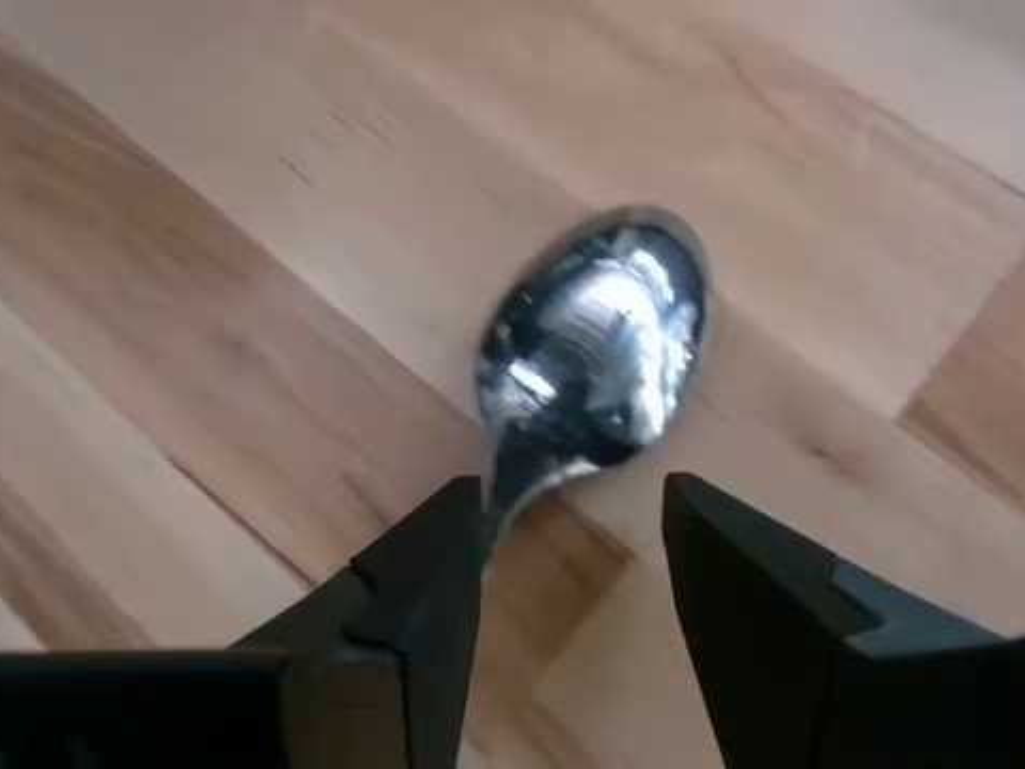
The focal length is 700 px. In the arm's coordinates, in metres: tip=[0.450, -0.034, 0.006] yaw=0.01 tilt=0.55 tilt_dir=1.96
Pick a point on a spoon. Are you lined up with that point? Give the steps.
Spoon: pixel (590, 349)
Going straight down, the gripper lands at: (585, 503)
Error right in the picture ≈ 0.002 m
Error up in the picture ≈ 0.025 m
Picture right, in the arm's axes = (cos(yaw), sin(yaw)) = (cos(0.01), sin(0.01)) = (1.000, 0.010)
Picture up, in the arm's axes = (-sin(yaw), cos(yaw)) = (-0.010, 1.000)
Move = error right · picture right + error up · picture up = 0.002 · (1.000, 0.010) + 0.025 · (-0.010, 1.000) = (0.002, 0.025) m
Goal = tip + move = (0.450, -0.034) + (0.002, 0.025) = (0.452, -0.009) m
Length of the move = √(0.002² + 0.025²) = 0.025 m
Lined up (within 0.02 m)? 0.025 ≥ 0.02, so no
